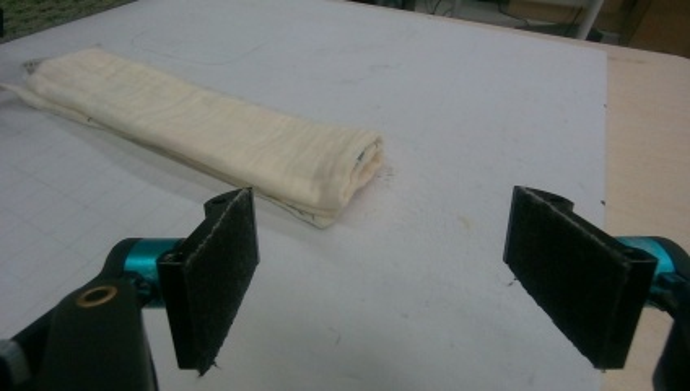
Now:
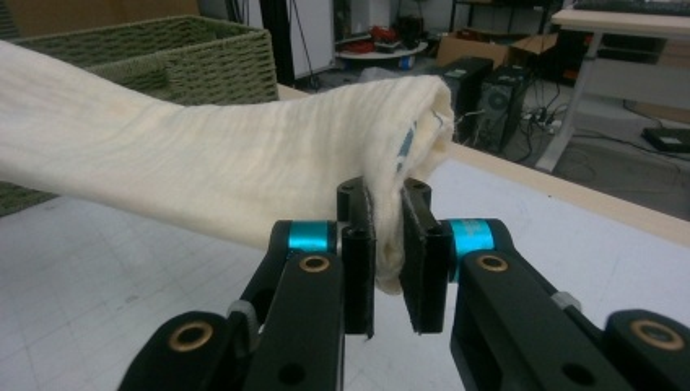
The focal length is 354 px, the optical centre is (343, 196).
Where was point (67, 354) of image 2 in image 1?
[30, 147]
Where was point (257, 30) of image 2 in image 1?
out of view
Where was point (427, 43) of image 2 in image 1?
out of view
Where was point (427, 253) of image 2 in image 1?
on the gripper
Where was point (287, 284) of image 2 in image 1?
on the gripper
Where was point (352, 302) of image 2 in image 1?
on the gripper
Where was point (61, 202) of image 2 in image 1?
out of view
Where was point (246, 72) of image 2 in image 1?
out of view
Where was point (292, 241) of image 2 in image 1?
on the gripper
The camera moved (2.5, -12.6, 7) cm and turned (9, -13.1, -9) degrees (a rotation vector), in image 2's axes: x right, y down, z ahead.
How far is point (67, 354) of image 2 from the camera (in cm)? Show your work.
Match in image 1: (30, 147)
Lens distortion: small
Corrected for the turn = (30, 147) rotated by (-9, 13.1, 9) degrees = (160, 171)
Parallax in y = 171 − 354 = -183 px
Pixels from centre = 171 − 196 = -25 px
Depth = (focal length × move down − pixels from centre × move ahead) ÷ parallax = (354 × (-12.6) − (-25) × 7) ÷ (-183) = (-4460.4 − (-175)) ÷ (-183) = -4285.4 ÷ (-183) = 23.4 cm
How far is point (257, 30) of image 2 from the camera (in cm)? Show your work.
Match in image 1: out of view, so can't triangulate
Depth ≈ 49.3 cm
